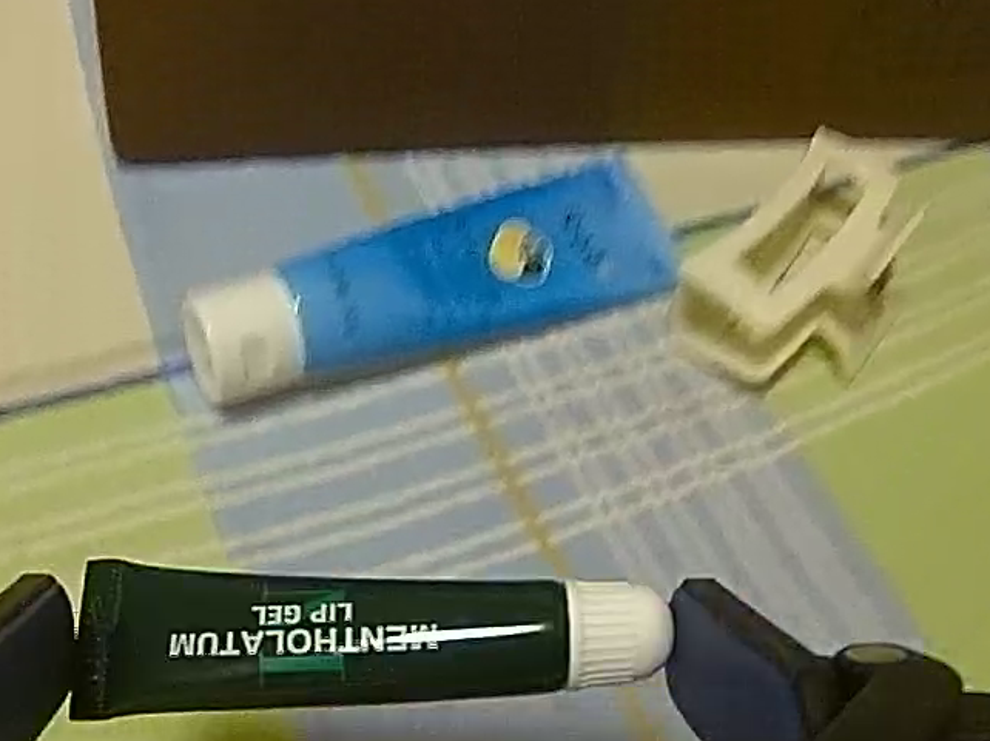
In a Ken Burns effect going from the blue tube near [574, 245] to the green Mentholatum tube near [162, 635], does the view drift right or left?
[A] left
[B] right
[A] left
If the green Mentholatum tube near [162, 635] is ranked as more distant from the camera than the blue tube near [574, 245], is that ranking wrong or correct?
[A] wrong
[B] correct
[A] wrong
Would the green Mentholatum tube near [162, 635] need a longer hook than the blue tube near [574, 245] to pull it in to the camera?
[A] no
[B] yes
[A] no
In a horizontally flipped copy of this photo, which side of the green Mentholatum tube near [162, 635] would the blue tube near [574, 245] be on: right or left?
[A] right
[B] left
[B] left
